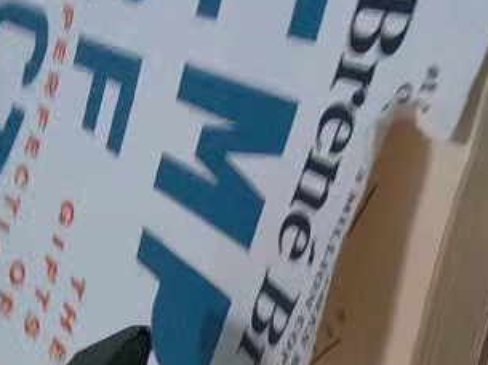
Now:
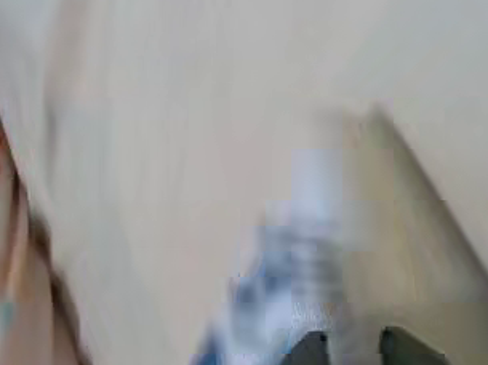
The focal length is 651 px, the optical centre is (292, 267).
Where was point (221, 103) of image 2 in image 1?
out of view
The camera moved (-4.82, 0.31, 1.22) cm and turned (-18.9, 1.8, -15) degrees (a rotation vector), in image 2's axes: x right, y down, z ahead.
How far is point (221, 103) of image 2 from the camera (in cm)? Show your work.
Same point in image 1: out of view, so can't triangulate
Depth ≈ 20.2 cm
